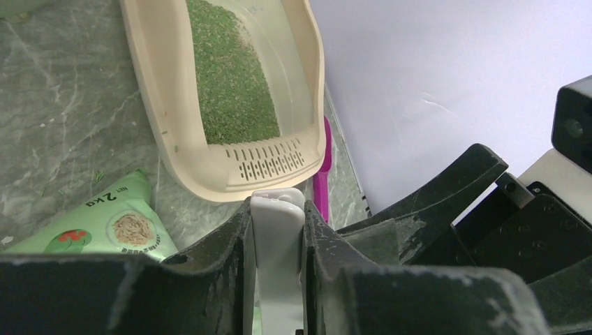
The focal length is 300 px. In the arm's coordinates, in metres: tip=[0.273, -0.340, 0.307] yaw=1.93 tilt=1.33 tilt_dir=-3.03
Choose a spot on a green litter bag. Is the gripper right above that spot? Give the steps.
Green litter bag: pixel (114, 225)
Spot straight below the gripper: (140, 237)
Offset right in the image ≈ -0.022 m
Offset up in the image ≈ 0.009 m
Image right, in the arm's axes = (cos(yaw), sin(yaw)) = (cos(1.93), sin(1.93)) = (-0.352, 0.936)
Image up, in the arm's axes = (-sin(yaw), cos(yaw)) = (-0.936, -0.352)
Move = offset right × image right + offset up × image up = -0.022 × (-0.352, 0.936) + 0.009 × (-0.936, -0.352) = (-0.001, -0.024) m
New position = tip + move = (0.273, -0.340) + (-0.001, -0.024) = (0.272, -0.364) m
Length of the move = √((-0.001)² + (-0.024)²) = 0.024 m
Lined up (within 0.02 m)? 0.024 ≥ 0.02, so no
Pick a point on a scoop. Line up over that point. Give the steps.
Scoop: pixel (323, 179)
Spot straight below the gripper: (140, 237)
Offset right in the image ≈ 0.325 m
Offset up in the image ≈ 0.142 m
Image right, in the arm's axes = (cos(yaw), sin(yaw)) = (cos(1.93), sin(1.93)) = (-0.352, 0.936)
Image up, in the arm's axes = (-sin(yaw), cos(yaw)) = (-0.936, -0.352)
Move = offset right × image right + offset up × image up = 0.325 × (-0.352, 0.936) + 0.142 × (-0.936, -0.352) = (-0.247, 0.254) m
New position = tip + move = (0.273, -0.340) + (-0.247, 0.254) = (0.026, -0.086) m
Length of the move = √((-0.247)² + 0.254²) = 0.354 m
Already lined up (within 0.02 m)? 0.354 ≥ 0.02, so no
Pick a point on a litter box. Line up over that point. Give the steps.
Litter box: pixel (223, 171)
Spot straight below the gripper: (140, 237)
Offset right in the image ≈ 0.076 m
Offset up in the image ≈ 0.083 m
Image right, in the arm's axes = (cos(yaw), sin(yaw)) = (cos(1.93), sin(1.93)) = (-0.352, 0.936)
Image up, in the arm's axes = (-sin(yaw), cos(yaw)) = (-0.936, -0.352)
Move = offset right × image right + offset up × image up = 0.076 × (-0.352, 0.936) + 0.083 × (-0.936, -0.352) = (-0.104, 0.042) m
New position = tip + move = (0.273, -0.340) + (-0.104, 0.042) = (0.169, -0.298) m
Length of the move = √((-0.104)² + 0.042²) = 0.112 m
Already lined up (within 0.02 m)? 0.112 ≥ 0.02, so no
